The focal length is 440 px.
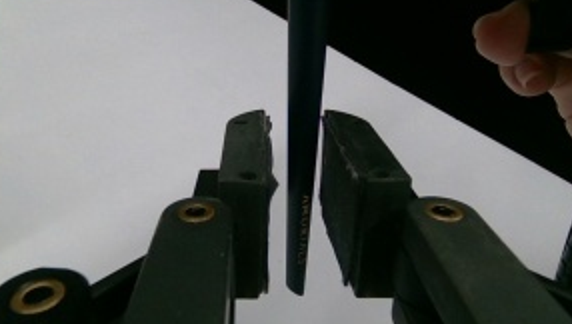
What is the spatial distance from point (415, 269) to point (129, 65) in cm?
34.2

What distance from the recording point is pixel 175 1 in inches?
18.85

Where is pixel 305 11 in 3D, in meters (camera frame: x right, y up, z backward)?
(0.003, 0.028, -0.080)

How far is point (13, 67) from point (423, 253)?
0.350m

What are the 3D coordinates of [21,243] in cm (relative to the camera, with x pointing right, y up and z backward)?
(-13.7, -4.2, -21.8)

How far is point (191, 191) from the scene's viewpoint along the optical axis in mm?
278

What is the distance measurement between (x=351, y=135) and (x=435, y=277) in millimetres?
40

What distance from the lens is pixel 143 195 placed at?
0.866 feet

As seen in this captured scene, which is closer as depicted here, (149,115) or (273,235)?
(273,235)

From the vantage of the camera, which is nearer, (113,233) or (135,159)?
(113,233)

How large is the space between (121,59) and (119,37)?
3.7cm

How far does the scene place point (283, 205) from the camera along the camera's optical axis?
291 millimetres

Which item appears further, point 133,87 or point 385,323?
point 133,87

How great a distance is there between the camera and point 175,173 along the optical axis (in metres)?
0.286

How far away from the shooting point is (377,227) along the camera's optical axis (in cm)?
8.3

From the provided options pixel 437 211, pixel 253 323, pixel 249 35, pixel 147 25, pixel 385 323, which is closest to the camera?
pixel 437 211

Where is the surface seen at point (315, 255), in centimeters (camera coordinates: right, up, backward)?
(1.7, -5.7, -26.8)

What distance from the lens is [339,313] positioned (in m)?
0.243

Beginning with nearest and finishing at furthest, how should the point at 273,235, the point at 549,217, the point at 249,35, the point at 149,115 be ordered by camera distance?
the point at 273,235
the point at 149,115
the point at 549,217
the point at 249,35

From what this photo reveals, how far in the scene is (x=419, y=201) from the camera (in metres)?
0.079

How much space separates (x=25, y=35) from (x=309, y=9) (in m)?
0.362

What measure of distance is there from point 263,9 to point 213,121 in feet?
0.813

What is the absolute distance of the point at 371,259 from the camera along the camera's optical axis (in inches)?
3.35
